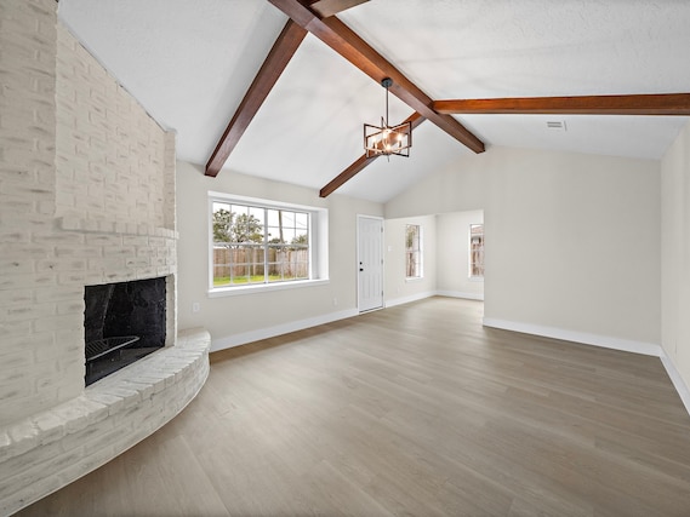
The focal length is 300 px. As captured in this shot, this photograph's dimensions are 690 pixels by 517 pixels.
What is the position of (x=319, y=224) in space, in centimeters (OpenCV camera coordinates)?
(-46, -62, 547)

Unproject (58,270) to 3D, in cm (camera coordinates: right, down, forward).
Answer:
(-178, 8, 190)

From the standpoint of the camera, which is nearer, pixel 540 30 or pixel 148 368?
pixel 540 30

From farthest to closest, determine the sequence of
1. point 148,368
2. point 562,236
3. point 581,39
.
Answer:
point 562,236 → point 148,368 → point 581,39

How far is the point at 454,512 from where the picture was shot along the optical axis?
1487mm

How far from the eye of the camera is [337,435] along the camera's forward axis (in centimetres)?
212

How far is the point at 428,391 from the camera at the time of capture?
109 inches

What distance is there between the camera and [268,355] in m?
3.74

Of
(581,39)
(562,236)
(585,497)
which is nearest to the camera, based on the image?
(585,497)

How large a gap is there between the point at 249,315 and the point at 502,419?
129 inches

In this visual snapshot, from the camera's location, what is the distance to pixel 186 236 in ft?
12.2

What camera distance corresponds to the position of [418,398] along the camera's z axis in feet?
8.63

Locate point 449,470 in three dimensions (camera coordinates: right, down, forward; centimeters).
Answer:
(62, 125, 177)

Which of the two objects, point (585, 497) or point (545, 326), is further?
point (545, 326)

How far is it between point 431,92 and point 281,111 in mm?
1645

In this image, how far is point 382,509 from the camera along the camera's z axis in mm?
1513

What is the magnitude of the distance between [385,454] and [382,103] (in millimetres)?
3514

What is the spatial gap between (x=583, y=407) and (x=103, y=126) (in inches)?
176

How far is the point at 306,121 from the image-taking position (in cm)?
356

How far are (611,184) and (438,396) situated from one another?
12.1ft

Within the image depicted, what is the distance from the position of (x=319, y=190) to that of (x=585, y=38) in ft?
12.9

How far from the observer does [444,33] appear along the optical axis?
86.3 inches

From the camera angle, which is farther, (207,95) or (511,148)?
(511,148)
